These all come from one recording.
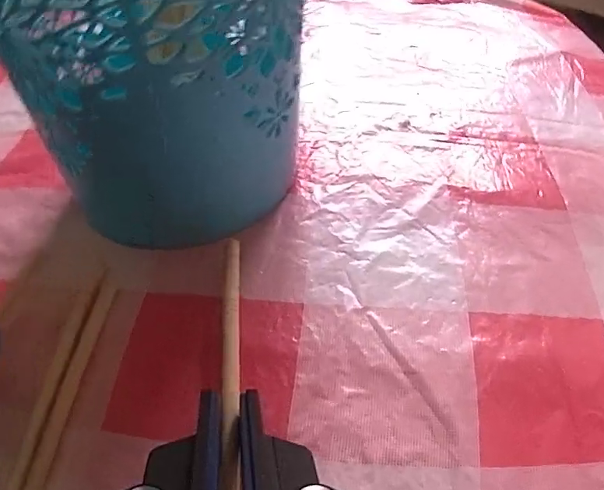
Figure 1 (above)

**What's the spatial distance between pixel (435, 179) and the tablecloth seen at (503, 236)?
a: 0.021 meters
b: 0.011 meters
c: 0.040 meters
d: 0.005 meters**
c

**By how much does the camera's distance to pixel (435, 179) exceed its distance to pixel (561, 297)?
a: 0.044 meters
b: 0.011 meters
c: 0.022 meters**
a

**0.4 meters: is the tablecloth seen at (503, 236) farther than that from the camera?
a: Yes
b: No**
b

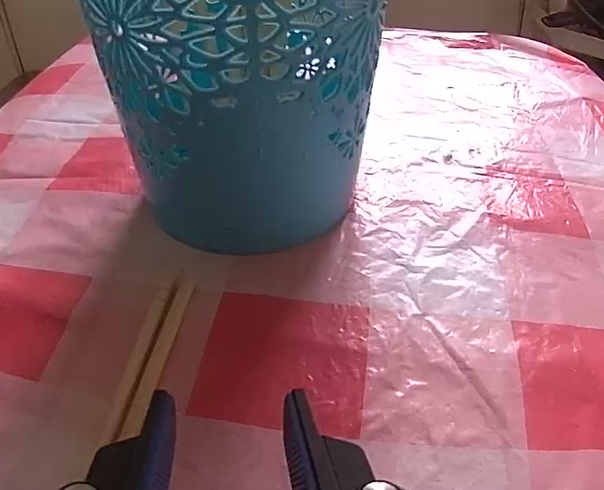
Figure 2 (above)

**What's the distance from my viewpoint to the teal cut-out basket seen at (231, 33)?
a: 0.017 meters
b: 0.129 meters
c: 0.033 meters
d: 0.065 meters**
b

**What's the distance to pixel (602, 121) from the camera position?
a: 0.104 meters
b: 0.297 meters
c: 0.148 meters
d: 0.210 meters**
b

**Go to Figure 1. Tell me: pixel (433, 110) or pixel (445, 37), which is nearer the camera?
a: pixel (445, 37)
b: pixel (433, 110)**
b

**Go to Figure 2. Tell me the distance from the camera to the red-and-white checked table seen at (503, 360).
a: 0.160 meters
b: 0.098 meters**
a

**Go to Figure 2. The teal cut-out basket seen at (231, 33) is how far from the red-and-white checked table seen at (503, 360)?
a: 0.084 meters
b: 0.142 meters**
b

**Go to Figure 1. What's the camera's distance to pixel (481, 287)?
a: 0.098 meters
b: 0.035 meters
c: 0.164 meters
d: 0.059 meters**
c

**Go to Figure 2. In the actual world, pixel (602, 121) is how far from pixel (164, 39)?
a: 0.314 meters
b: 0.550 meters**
a

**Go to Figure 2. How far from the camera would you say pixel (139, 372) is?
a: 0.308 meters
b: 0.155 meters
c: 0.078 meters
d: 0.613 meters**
b

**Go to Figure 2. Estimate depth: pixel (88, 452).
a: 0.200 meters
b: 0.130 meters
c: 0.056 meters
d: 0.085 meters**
b

